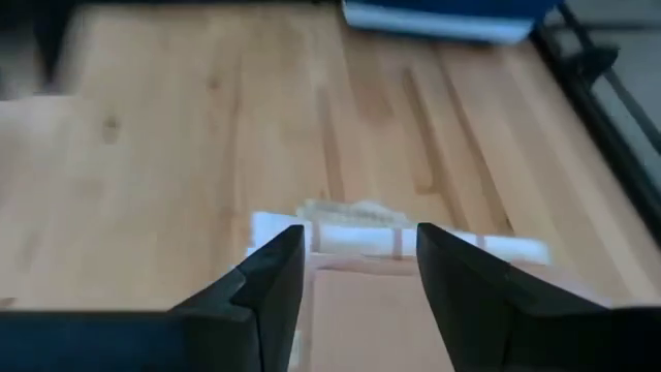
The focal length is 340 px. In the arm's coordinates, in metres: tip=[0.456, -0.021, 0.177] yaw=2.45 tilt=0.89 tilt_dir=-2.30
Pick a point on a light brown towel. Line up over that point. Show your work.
Light brown towel: at (377, 311)
Going straight down, the gripper lands at: (335, 316)
Gap right in the image: about 0.028 m
Gap up in the image: about 0.004 m
Image right, in the arm's axes = (cos(yaw), sin(yaw)) = (cos(2.45), sin(2.45)) = (-0.770, 0.638)
Image up, in the arm's axes = (-sin(yaw), cos(yaw)) = (-0.638, -0.770)
Move = gap right * image right + gap up * image up = 0.028 * (-0.770, 0.638) + 0.004 * (-0.638, -0.770) = (-0.024, 0.015) m
New position = tip + move = (0.456, -0.021) + (-0.024, 0.015) = (0.432, -0.006) m
Length of the move = sqrt((-0.024)^2 + 0.015^2) = 0.028 m
Lined up to begin with (within 0.02 m)? 0.028 >= 0.02, so no
